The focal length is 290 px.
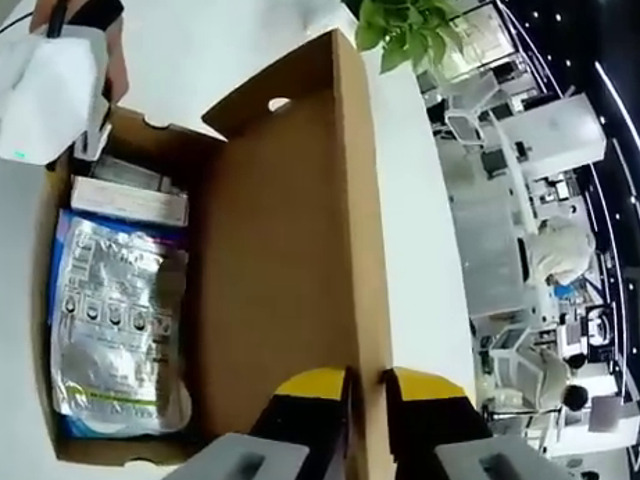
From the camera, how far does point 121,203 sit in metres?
0.21

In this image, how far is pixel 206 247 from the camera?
241 mm

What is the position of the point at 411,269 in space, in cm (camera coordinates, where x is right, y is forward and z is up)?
(19.8, 61.3, -6.6)

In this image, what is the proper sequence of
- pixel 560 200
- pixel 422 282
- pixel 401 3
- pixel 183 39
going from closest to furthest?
pixel 183 39 < pixel 401 3 < pixel 422 282 < pixel 560 200

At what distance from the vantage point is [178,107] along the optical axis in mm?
327

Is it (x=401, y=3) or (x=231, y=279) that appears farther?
(x=401, y=3)

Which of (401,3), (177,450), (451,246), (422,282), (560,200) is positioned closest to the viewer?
(177,450)

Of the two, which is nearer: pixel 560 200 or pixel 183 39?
pixel 183 39

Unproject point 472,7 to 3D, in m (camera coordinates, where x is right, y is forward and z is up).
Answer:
(2.494, 3.372, 4.101)

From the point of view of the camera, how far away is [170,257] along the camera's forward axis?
0.769 ft

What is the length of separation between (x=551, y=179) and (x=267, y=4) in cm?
509.8

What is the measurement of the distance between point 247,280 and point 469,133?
253.1 cm

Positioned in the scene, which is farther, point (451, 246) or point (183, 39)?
point (451, 246)

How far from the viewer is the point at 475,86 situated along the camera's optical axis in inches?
76.59

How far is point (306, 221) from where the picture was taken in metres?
0.18

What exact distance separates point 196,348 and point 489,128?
3554 millimetres

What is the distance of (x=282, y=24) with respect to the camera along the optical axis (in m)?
0.50

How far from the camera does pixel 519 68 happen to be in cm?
358.7

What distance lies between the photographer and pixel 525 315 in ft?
6.26

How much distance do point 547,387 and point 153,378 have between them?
7.837ft

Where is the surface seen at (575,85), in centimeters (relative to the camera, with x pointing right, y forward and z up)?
(415.9, 295.6, 264.5)

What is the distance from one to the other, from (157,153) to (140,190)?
0.177ft
